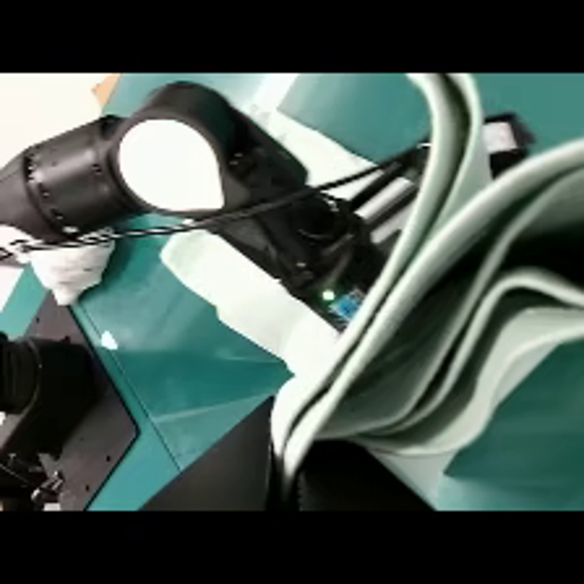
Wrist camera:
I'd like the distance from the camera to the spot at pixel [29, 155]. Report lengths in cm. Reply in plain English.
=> Roughly 36.9 centimetres.
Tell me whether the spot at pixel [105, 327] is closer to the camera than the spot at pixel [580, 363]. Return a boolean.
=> false
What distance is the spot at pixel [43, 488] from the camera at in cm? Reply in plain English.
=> Depth: 78.6 centimetres.
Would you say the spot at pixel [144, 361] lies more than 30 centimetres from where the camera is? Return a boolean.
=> true
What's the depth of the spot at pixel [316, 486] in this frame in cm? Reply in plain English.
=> Roughly 11.1 centimetres from the viewpoint.
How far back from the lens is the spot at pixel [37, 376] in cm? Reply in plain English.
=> Estimated at 69.8 centimetres.
